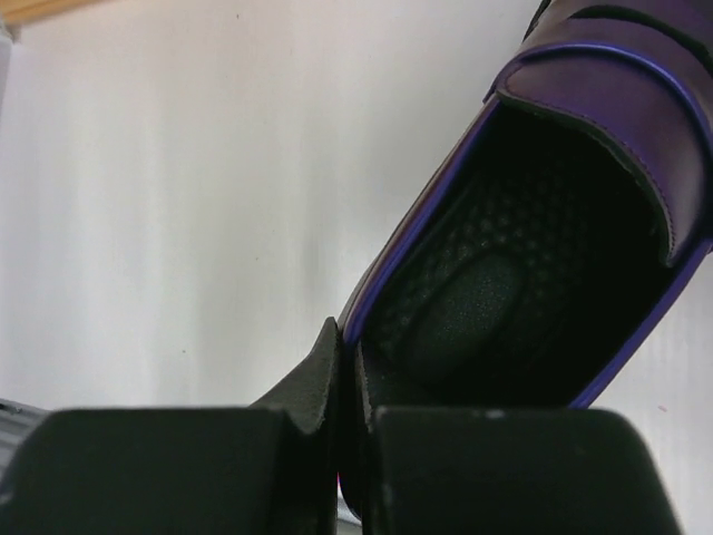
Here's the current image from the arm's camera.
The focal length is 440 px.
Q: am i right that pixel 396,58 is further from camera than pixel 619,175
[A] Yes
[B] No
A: A
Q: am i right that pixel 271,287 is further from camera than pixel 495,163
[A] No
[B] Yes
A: B
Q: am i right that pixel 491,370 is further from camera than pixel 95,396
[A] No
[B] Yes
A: A
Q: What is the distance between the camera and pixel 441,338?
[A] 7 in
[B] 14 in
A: A
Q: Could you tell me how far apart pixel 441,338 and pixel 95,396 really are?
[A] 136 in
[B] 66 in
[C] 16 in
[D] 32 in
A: C
